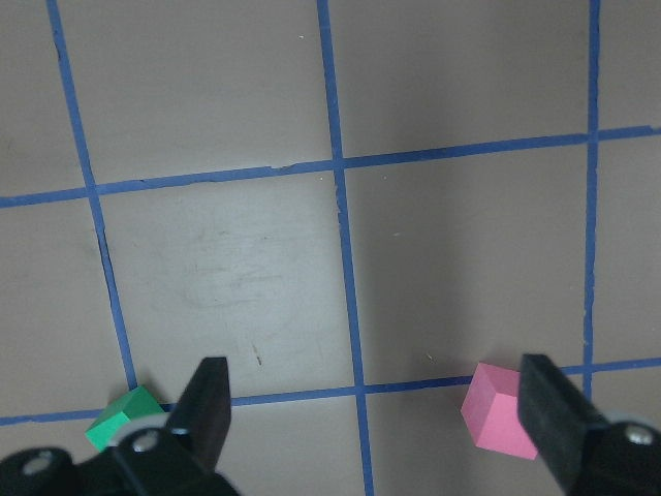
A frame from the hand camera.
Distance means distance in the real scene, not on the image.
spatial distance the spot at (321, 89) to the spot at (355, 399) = 31.3 cm
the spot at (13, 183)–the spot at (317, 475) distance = 42.9 cm
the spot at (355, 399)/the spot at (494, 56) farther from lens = the spot at (355, 399)
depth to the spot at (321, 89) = 43.8 cm
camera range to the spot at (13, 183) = 45.6 cm
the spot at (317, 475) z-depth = 53.0 cm
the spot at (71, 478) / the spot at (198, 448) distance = 2.7 cm
